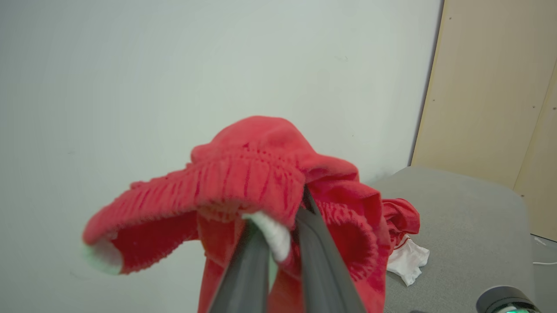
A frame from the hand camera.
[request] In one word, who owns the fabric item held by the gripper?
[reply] Unknown
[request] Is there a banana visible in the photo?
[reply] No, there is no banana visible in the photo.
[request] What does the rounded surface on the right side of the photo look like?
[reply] A plain grey surface
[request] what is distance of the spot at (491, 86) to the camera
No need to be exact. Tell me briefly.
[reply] Roughly 105 cm from the viewpoint.
